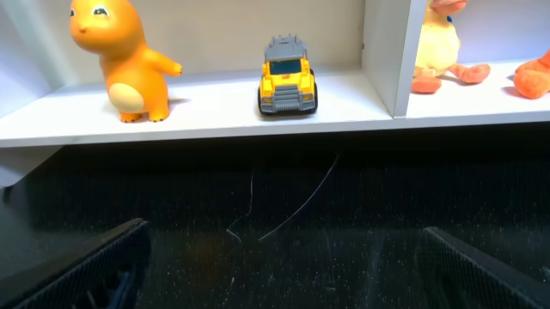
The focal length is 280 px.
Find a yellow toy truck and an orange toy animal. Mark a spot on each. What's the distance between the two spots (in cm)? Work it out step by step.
Yellow toy truck: pixel (287, 91), depth ≈ 27.9 cm
Orange toy animal: pixel (107, 34), depth ≈ 26.5 cm
Difference in the image plane ≈ 18.1 cm
Depth difference = 27.9 − 26.5 = 1.4 cm
Total distance = √(difference in the image plane² + depth difference²) = √(18.1² + 1.4²) = 18.2 cm
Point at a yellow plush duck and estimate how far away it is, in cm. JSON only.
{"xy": [440, 42], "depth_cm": 31.6}
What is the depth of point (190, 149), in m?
0.448
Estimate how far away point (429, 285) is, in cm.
8.9
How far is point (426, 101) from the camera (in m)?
0.302
